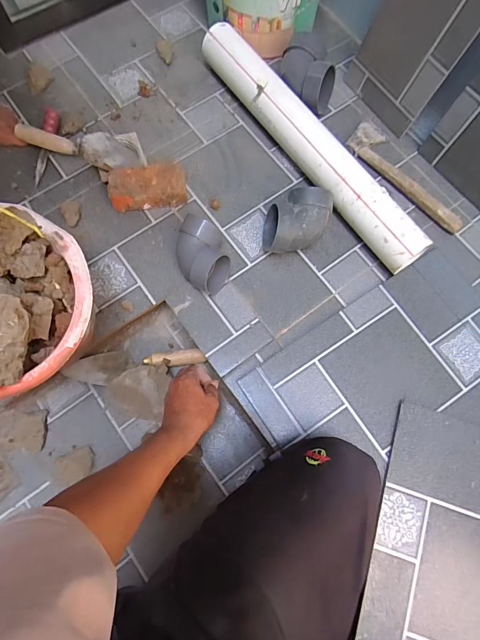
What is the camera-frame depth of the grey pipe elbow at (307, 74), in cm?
81.5
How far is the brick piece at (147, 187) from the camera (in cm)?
75.8
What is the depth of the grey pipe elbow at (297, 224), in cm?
71.4
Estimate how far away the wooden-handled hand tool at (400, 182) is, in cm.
78.6
